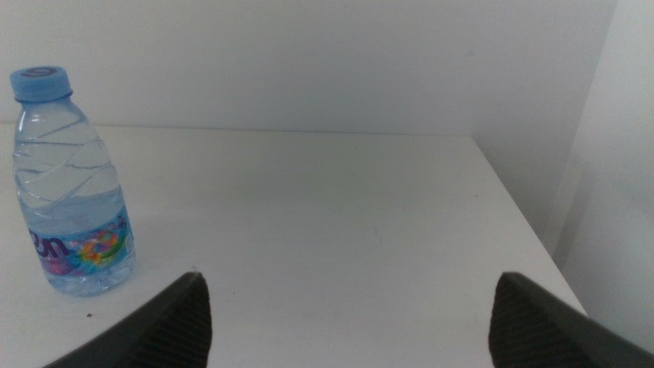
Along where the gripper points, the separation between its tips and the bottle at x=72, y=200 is 185 mm.
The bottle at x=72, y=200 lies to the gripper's left.
